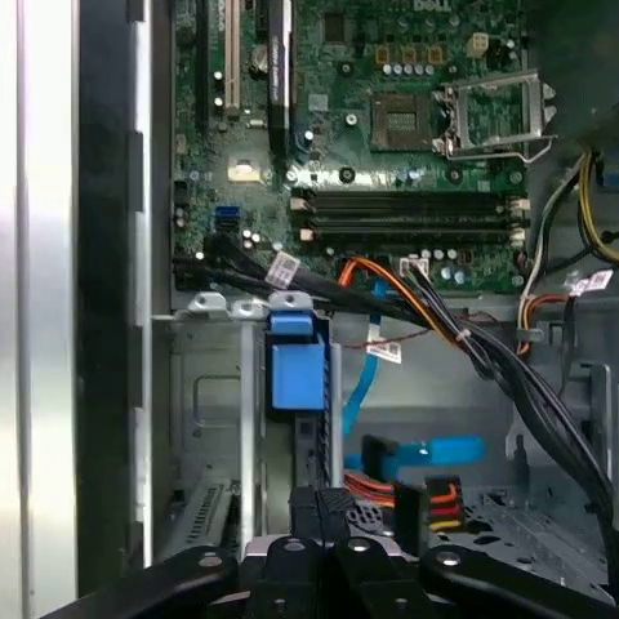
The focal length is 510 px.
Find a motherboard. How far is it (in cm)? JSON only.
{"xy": [346, 128], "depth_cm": 35.5}
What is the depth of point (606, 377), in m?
0.266
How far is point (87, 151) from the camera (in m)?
0.193
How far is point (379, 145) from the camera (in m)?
0.354
